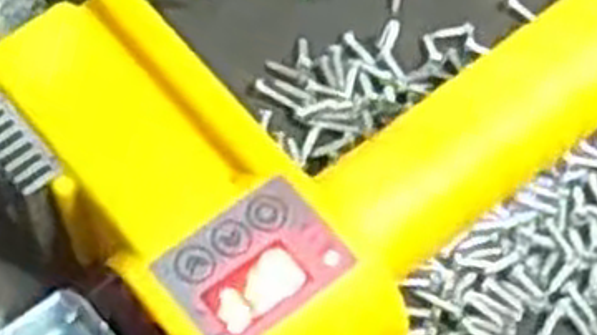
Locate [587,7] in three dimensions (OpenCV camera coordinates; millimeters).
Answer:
(73, -41, 324)

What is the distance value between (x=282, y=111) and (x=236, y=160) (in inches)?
3.13

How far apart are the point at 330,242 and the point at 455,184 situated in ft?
0.127

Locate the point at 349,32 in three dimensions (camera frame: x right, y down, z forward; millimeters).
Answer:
(16, -42, 393)

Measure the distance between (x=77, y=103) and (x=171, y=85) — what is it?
25mm

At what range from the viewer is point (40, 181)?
28.8cm

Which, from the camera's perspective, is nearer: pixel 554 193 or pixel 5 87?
pixel 5 87

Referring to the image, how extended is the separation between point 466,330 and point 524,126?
6.0 centimetres

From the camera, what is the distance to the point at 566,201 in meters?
0.366

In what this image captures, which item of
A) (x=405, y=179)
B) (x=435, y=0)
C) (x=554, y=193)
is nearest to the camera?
(x=405, y=179)

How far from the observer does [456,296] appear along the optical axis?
341 mm

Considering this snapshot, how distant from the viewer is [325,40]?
1.278 ft

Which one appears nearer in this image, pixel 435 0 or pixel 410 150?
pixel 410 150

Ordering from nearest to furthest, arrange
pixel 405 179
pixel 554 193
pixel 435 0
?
pixel 405 179
pixel 554 193
pixel 435 0

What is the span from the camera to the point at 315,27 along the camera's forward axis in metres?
0.393

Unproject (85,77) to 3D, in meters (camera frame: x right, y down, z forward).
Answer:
(-0.054, -0.023, 0.312)

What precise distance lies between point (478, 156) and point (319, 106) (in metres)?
0.079

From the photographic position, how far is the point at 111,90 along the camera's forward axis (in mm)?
315

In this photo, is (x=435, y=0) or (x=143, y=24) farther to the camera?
(x=435, y=0)

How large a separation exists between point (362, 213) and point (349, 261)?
1.5 cm

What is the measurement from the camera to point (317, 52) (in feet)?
1.269

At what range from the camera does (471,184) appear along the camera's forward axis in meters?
0.304

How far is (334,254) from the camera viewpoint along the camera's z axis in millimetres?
279
